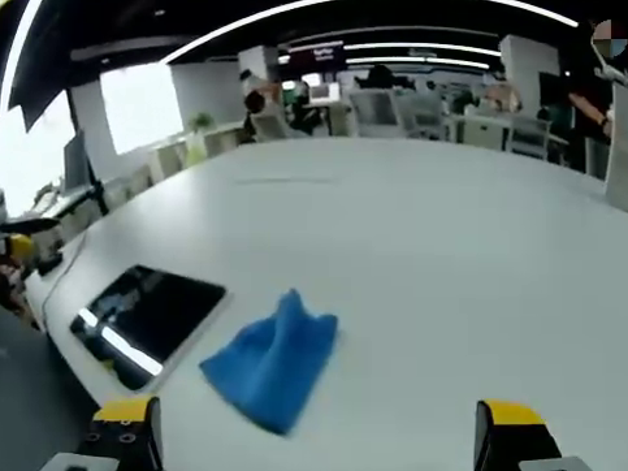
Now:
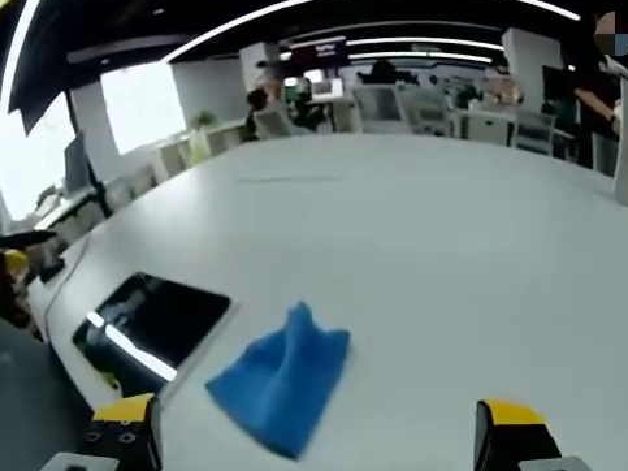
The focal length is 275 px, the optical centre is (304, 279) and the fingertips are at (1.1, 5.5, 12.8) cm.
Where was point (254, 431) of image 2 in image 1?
[244, 408]
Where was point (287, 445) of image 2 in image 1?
[277, 421]
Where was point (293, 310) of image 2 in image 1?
[284, 298]
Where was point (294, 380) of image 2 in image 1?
[283, 361]
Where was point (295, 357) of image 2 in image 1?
[285, 340]
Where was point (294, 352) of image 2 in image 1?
[283, 336]
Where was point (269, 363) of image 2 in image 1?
[260, 346]
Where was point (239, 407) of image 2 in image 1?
[230, 386]
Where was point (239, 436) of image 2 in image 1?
[230, 412]
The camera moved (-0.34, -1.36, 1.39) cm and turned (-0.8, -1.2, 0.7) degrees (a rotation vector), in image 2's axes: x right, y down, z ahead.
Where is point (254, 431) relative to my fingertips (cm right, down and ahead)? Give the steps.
In image 1: (244, 408)
Lens distortion: too large to triangulate
Depth ≈ 16.7 cm
Right of the camera ≈ -3.5 cm
Down from the camera ≈ 10.5 cm
Offset = (right, down, depth) - fingertips = (-3.5, 10.5, 16.7) - (1.1, 5.5, 12.8) = (-4.6, 5.0, 3.9) cm
Between the fingers? no
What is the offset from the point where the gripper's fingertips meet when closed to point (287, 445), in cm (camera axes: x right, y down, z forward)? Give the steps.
In image 1: (277, 421)
Lens distortion: too large to triangulate
Depth ≈ 15.5 cm
Right of the camera ≈ -1.1 cm
Down from the camera ≈ 10.8 cm
Offset = (right, down, depth) - fingertips = (-1.1, 10.8, 15.5) - (1.1, 5.5, 12.8) = (-2.2, 5.3, 2.7) cm
Between the fingers? no
